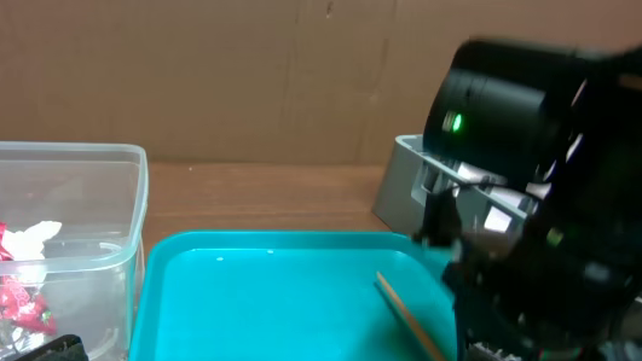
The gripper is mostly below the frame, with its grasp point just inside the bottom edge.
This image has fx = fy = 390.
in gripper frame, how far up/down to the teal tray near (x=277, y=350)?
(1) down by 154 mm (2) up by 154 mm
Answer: 1
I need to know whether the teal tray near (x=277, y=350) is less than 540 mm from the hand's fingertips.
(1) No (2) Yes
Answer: 2
